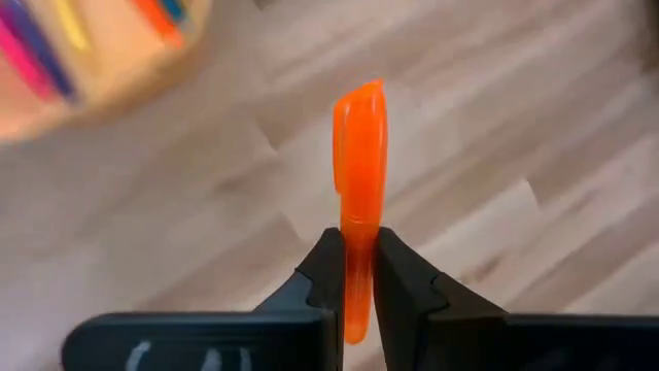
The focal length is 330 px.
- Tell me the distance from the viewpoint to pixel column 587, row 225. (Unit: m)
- 0.30 m
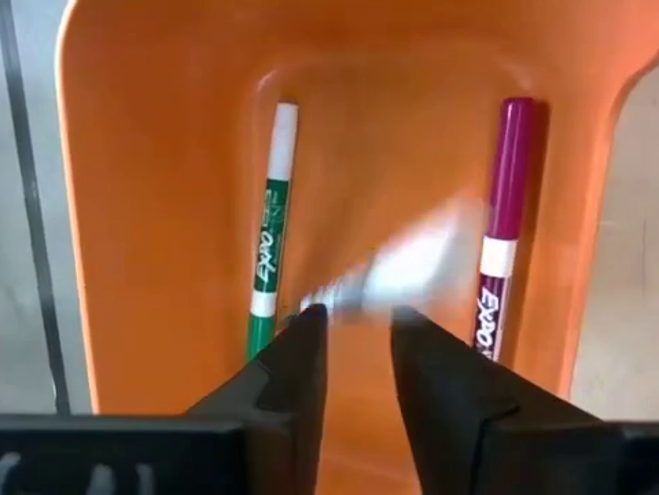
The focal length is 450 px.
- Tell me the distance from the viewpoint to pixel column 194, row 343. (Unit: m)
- 0.18 m
